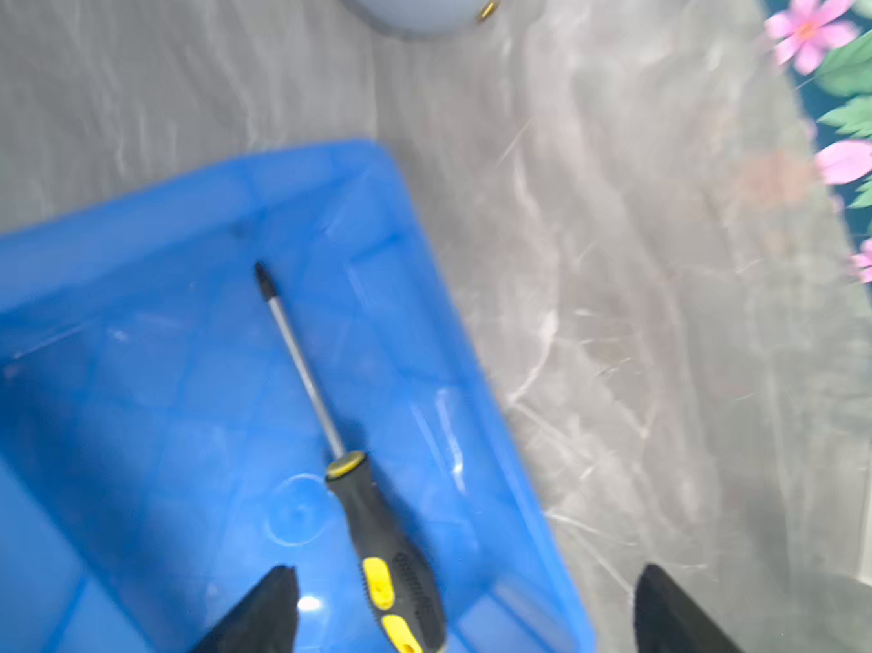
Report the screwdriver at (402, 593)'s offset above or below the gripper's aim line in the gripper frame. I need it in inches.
Go 2.5 inches down.
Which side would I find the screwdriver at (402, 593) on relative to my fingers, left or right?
My answer: left.
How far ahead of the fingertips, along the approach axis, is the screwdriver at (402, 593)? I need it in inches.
I'd say 1.8 inches.
